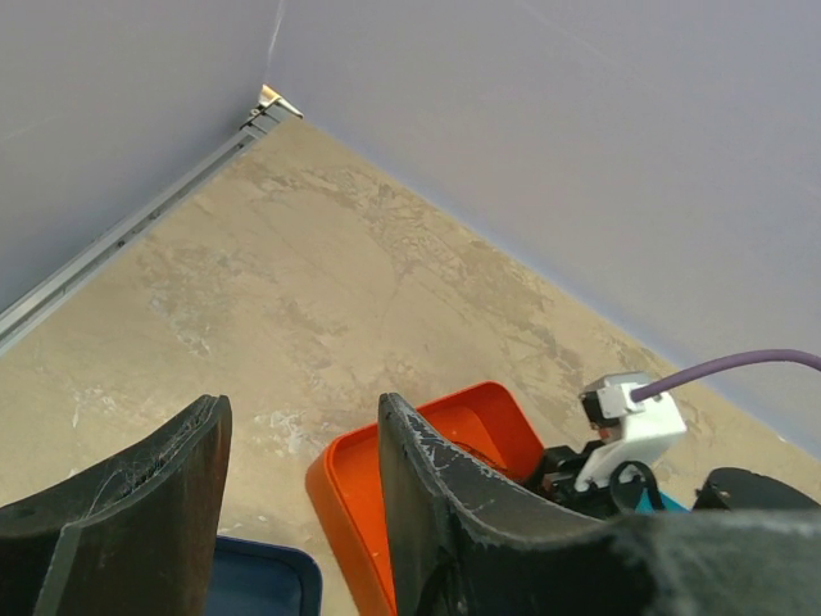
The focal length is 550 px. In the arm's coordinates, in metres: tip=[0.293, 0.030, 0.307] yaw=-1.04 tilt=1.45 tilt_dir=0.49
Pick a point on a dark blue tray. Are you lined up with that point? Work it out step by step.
Dark blue tray: pixel (264, 578)
Going straight down, the gripper lands at: (190, 584)
Error right in the image: about 0.051 m
Error up in the image: about 0.006 m
Image right, in the arm's axes = (cos(yaw), sin(yaw)) = (cos(-1.04), sin(-1.04)) = (0.506, -0.862)
Image up, in the arm's axes = (-sin(yaw), cos(yaw)) = (0.862, 0.506)
Move = error right * image right + error up * image up = 0.051 * (0.506, -0.862) + 0.006 * (0.862, 0.506) = (0.031, -0.041) m
Goal = tip + move = (0.293, 0.030) + (0.031, -0.041) = (0.324, -0.011) m
Distance to move = sqrt(0.031^2 + (-0.041)^2) = 0.051 m
Lined up (within 0.02 m)? 0.051 >= 0.02, so no
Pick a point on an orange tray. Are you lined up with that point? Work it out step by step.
Orange tray: pixel (476, 417)
Going straight down, the gripper lands at: (190, 584)
Error right in the image: about 0.238 m
Error up in the image: about 0.148 m
Image right, in the arm's axes = (cos(yaw), sin(yaw)) = (cos(-1.04), sin(-1.04)) = (0.506, -0.862)
Image up, in the arm's axes = (-sin(yaw), cos(yaw)) = (0.862, 0.506)
Move = error right * image right + error up * image up = 0.238 * (0.506, -0.862) + 0.148 * (0.862, 0.506) = (0.248, -0.130) m
Goal = tip + move = (0.293, 0.030) + (0.248, -0.130) = (0.541, -0.100) m
Distance to move = sqrt(0.248^2 + (-0.130)^2) = 0.280 m
Lined up (within 0.02 m)? 0.280 >= 0.02, so no
